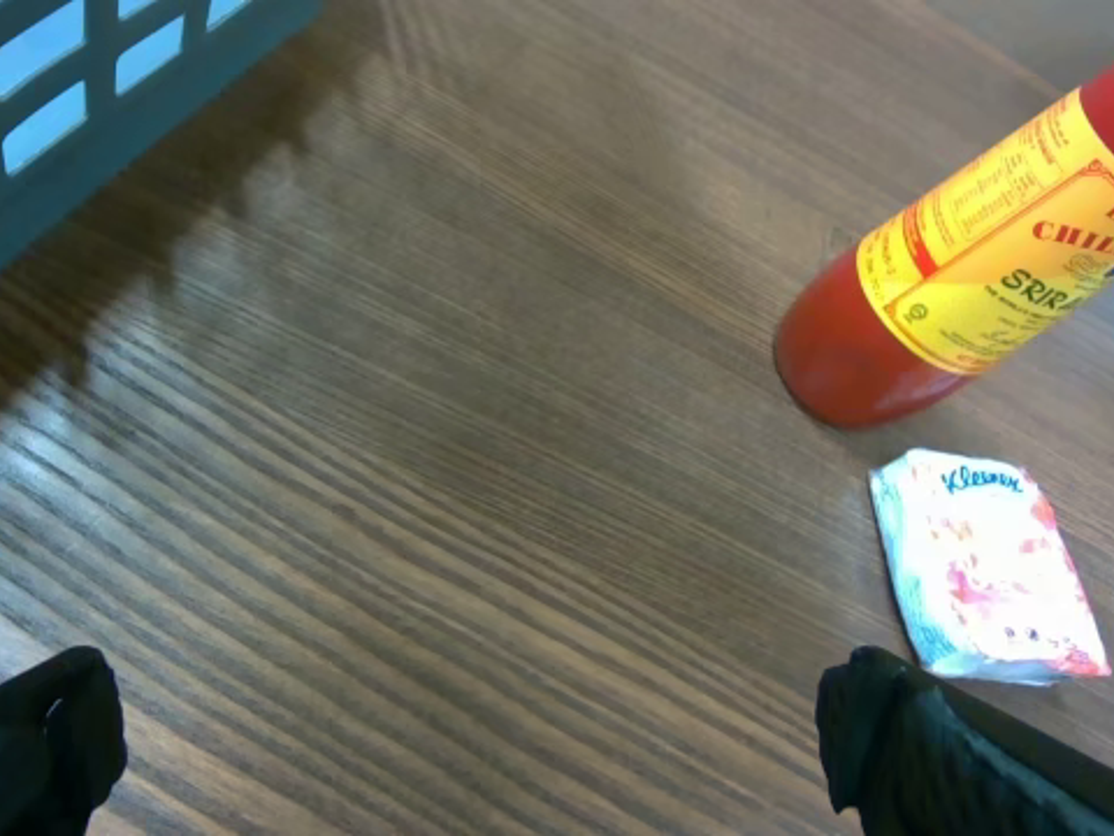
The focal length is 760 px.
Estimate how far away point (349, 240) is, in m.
0.250
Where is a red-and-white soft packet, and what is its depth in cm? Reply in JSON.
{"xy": [999, 618], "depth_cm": 23.2}
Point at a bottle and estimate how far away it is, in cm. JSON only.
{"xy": [1066, 205], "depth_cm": 19.7}
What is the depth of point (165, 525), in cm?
18.9
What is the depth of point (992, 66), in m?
0.499
